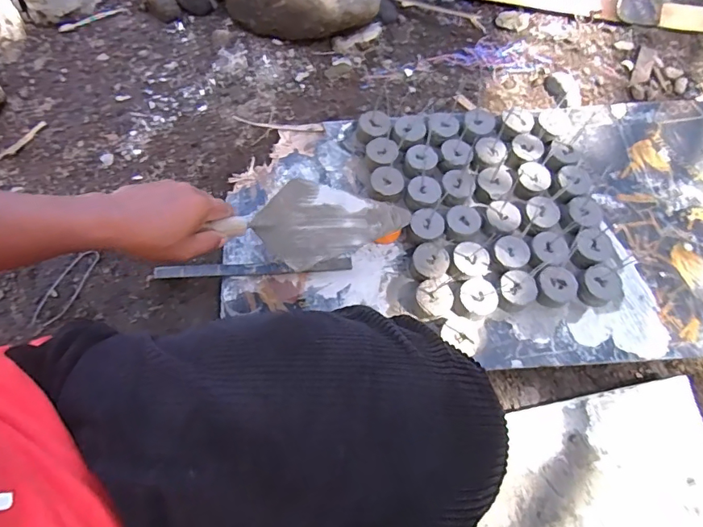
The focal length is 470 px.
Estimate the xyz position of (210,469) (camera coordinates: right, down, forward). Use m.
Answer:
(-0.078, 0.114, 0.258)

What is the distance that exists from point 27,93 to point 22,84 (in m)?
0.02

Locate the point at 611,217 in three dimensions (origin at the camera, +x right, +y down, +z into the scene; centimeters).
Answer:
(41.2, -7.4, 75.2)

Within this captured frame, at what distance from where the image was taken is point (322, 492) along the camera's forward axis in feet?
0.77

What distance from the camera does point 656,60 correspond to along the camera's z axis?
2.983 ft

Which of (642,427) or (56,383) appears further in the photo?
(642,427)

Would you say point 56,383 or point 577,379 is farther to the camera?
point 577,379

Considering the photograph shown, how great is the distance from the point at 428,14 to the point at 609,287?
2.239ft

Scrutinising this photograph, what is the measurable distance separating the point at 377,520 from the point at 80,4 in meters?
1.11

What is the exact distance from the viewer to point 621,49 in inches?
36.54

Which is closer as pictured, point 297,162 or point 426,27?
point 297,162

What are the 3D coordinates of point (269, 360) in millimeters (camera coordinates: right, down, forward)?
(-50, 59, 285)

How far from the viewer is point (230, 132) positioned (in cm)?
83.9

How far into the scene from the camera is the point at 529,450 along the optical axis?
64.6 centimetres

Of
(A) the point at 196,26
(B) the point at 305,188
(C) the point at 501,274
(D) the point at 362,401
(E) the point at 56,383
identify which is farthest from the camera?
(A) the point at 196,26

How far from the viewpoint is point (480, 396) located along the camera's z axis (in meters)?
0.27

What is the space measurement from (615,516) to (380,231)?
49.0cm

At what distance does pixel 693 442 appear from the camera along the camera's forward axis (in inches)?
25.47

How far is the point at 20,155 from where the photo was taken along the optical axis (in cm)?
80.2

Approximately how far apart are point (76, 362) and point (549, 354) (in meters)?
0.58

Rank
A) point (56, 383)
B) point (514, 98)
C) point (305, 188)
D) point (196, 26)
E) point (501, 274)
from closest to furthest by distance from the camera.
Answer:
point (56, 383) < point (305, 188) < point (501, 274) < point (514, 98) < point (196, 26)

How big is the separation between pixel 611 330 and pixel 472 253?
22.5 centimetres

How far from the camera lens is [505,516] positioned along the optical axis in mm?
636
